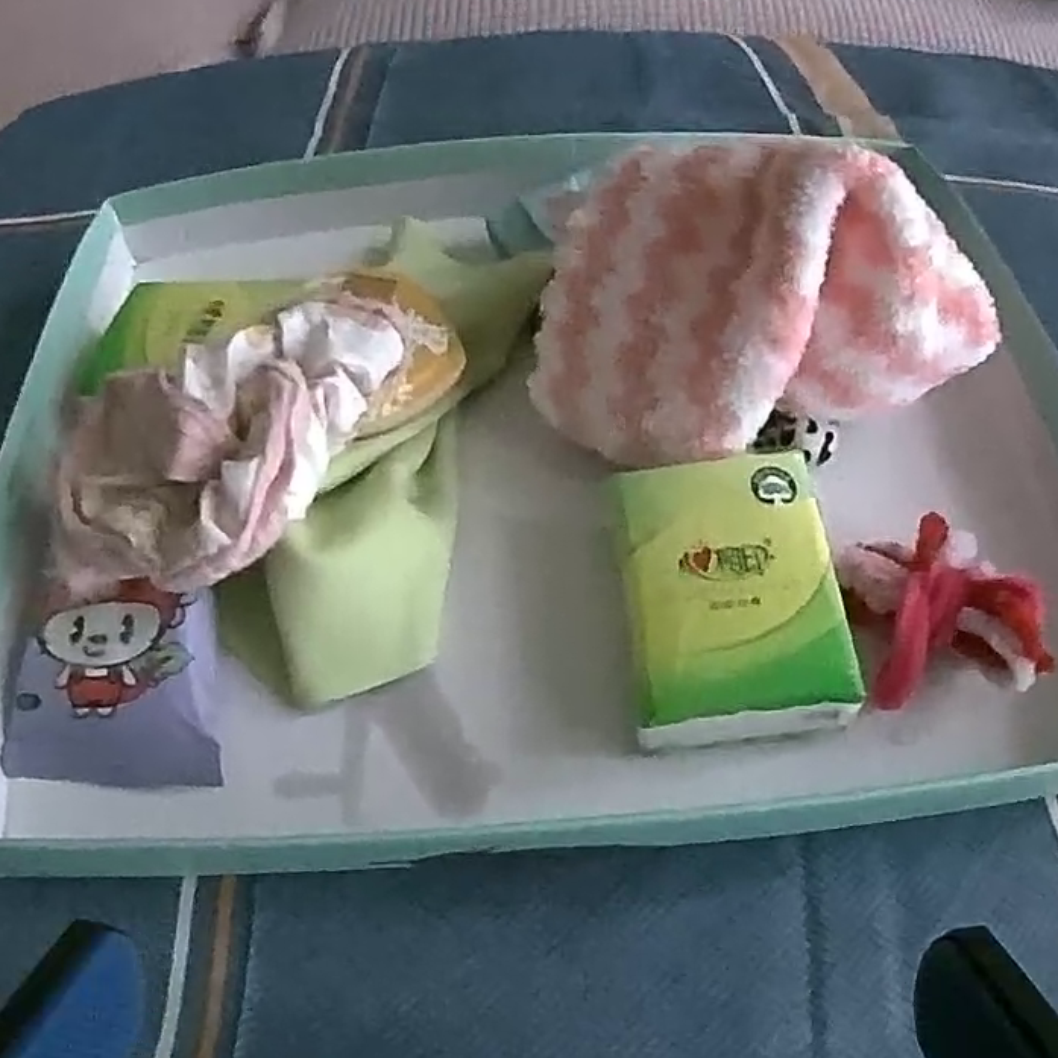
Turn the image a quarter turn anticlockwise: which of the fluffy pink-and-white sock seen at (749, 301) or the glossy green tissue pack seen at (733, 604) is then nearer the right-hand edge?
the glossy green tissue pack
Which half of the photo would a careless crop have to discard to lose the fluffy pink-and-white sock seen at (749, 301), right or left?
right
To put a marker next to the purple cartoon pack seen at (119, 695) on the side nearest the glossy green tissue pack seen at (733, 604), should it go on the right or left of the purple cartoon pack seen at (119, 695) in the photo?
right
Sweeping your eyes right to left across the picture, which one do you see second, the purple cartoon pack seen at (119, 695) or the glossy green tissue pack seen at (733, 604)?
the purple cartoon pack
